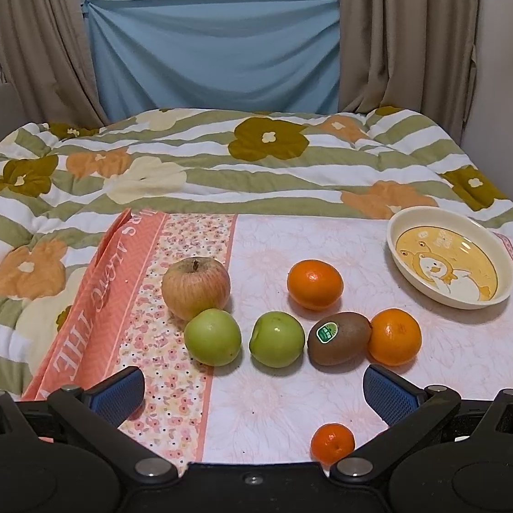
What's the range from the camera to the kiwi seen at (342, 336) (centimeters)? Roughly 30.9 cm
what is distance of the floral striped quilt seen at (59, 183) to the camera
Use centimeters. Roughly 92.0 cm
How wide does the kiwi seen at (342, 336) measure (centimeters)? Roughly 6.4 cm
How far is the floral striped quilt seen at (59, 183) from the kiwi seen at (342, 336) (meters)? Roughly 1.005 m
